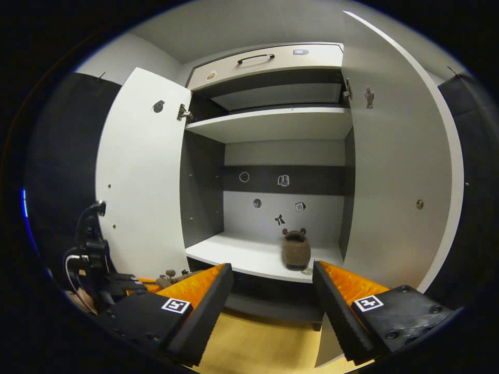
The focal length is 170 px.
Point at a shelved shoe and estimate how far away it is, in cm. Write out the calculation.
Pixel: (296, 249)
Edge pixels: (281, 249), (311, 249)
Size in pixels = 311 - 281 = 30 px
Real size ≈ 8.1 cm
Depth = focal length * real size / size in pixels = 170 * 8.1 / 30 = 45.9 cm
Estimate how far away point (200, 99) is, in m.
0.486
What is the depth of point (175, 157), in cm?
42.8
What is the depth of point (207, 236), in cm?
60.2
